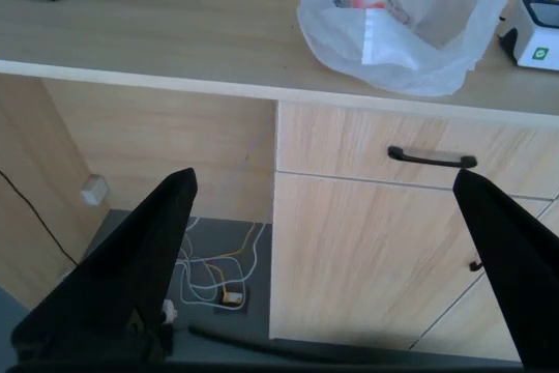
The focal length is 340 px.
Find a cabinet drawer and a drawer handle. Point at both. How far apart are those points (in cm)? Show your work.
Cabinet drawer: pixel (376, 254), depth ≈ 69.6 cm
Drawer handle: pixel (399, 151), depth ≈ 48.7 cm
Offset across the image ≈ 18.3 cm
Depth offset = 69.6 − 48.7 = 20.9 cm
Total distance = √(offset across the image² + depth offset²) = √(18.3² + 20.9²) = 27.8 cm
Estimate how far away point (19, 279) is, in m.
1.05
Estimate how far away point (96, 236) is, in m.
1.32
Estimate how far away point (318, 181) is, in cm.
55.1
